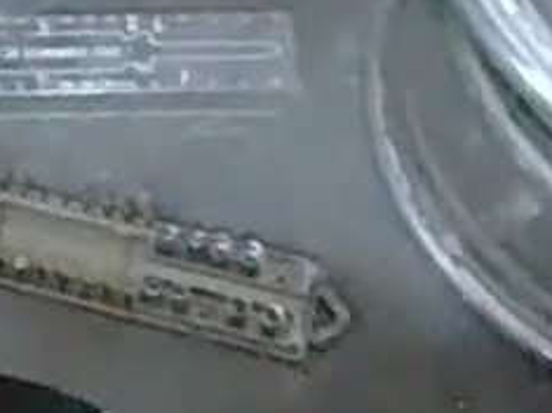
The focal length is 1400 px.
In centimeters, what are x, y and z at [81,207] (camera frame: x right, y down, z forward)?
(-10.6, 0.1, 75.2)

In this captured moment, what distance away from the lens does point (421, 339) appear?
0.746 m

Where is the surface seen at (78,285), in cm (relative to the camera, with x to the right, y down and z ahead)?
(-10.4, 4.2, 73.4)

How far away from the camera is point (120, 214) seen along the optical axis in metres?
0.745

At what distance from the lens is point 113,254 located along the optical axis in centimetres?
73.9

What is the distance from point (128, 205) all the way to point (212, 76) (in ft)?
0.306

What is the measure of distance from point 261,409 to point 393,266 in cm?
10.4

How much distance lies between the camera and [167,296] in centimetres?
73.5

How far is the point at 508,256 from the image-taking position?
726 mm

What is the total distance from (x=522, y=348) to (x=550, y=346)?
0.048 feet

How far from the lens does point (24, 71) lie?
2.573 ft

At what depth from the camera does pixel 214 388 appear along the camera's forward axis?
0.741 meters

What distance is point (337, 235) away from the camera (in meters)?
0.768

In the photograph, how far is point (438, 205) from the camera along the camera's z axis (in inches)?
30.89

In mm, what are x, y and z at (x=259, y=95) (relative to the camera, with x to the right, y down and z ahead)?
(-10, -64, 805)

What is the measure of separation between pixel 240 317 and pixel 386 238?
0.093 metres

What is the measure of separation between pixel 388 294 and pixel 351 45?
18.1 cm
